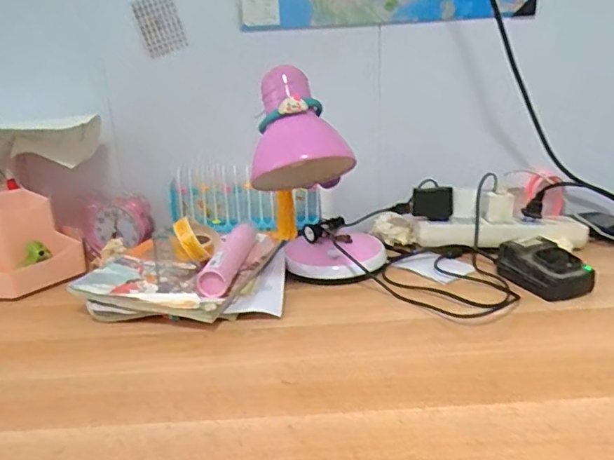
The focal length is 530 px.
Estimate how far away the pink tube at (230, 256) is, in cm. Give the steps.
Edges: (248, 223), (204, 296)
Physical size ≈ 10.8 cm
Size in the image = sqrt((248 - 204)^2 + (296 - 223)^2) = 85 px
Distance = focal length * physical size / size in the image = 530 * 10.8 / 85 = 67.3 cm
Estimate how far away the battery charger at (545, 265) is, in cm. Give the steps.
Edges: (500, 244), (589, 293)
Physical size ≈ 12.2 cm
Size in the image = sqrt((589 - 500)^2 + (293 - 244)^2) = 102 px
Distance = focal length * physical size / size in the image = 530 * 12.2 / 102 = 63.4 cm
